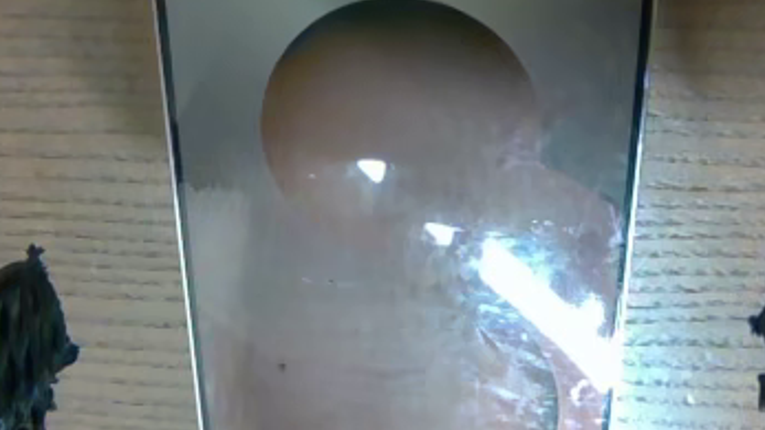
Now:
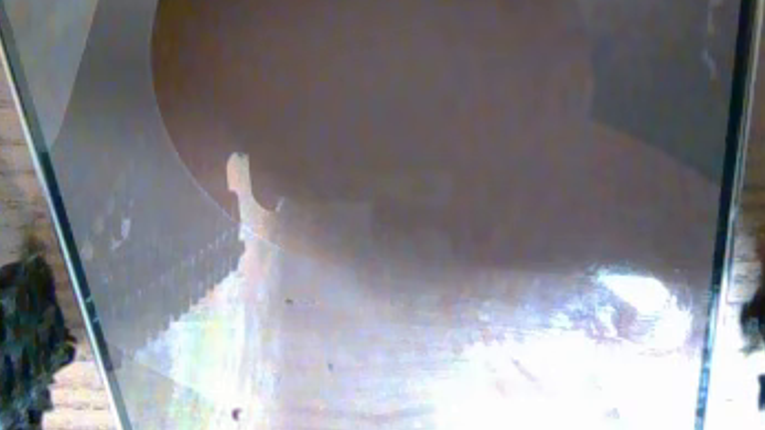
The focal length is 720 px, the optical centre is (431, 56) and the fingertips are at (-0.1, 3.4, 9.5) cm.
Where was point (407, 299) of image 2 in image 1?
[412, 283]
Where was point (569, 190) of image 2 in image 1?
[527, 213]
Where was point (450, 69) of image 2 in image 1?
[455, 127]
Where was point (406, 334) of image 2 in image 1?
[410, 309]
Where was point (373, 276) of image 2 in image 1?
[391, 265]
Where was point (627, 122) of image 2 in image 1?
[563, 167]
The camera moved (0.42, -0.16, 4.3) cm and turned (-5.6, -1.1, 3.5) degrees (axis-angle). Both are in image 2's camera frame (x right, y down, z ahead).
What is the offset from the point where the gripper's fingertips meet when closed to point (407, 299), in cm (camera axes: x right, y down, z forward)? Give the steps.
Match in image 1: (412, 283)
Lens distortion: small
With the camera's turn undone = (412, 283) rotated by (5.6, 1.1, -3.5) degrees = (438, 208)
Parallax in y = 208 − 299 = -91 px
Pixels from centre = 208 − 56 = 152 px
Depth = (focal length × move down − pixels from centre × move ahead) ÷ parallax = (720 × (-0.16) − 152 × 4.3) ÷ (-91) = (-115.2 − 653.6) ÷ (-91) = -768.8 ÷ (-91) = 8.4 cm
Right of the camera = (x − centre x) × depth ÷ focal length = (407 − 431) × 8.4 ÷ 720 = -0.3 cm
Down from the camera = (y − centre y) × depth ÷ focal length = (299 − 56) × 8.4 ÷ 720 = 2.8 cm
From the fingertips = (right, down, depth) − fingertips = (-0.3, 2.8, 8.4) − (-0.1, 3.4, 9.5) = (-0.2, -0.6, -1.1) cm
Would the fingertips close on that exact spot? yes
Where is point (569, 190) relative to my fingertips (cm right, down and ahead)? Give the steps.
Match in image 1: (527, 213)
Lens distortion: small
With the camera's turn undone = (527, 213) rotated by (5.6, 1.1, -3.5) degrees = (547, 135)
Parallax in y = 135 − 190 = -55 px
Pixels from centre = 135 − 56 = 79 px
Depth = (focal length × move down − pixels from centre × move ahead) ÷ parallax = (720 × (-0.16) − 79 × 4.3) ÷ (-55) = (-115.2 − 339.7) ÷ (-55) = -454.9 ÷ (-55) = 8.3 cm
Right of the camera = (x − centre x) × depth ÷ focal length = (569 − 431) × 8.3 ÷ 720 = 1.6 cm
Down from the camera = (y − centre y) × depth ÷ focal length = (190 − 56) × 8.3 ÷ 720 = 1.5 cm
From the fingertips = (right, down, depth) − fingertips = (1.6, 1.5, 8.3) − (-0.1, 3.4, 9.5) = (1.7, -1.9, -1.2) cm
Would the fingertips close on that exact spot? no
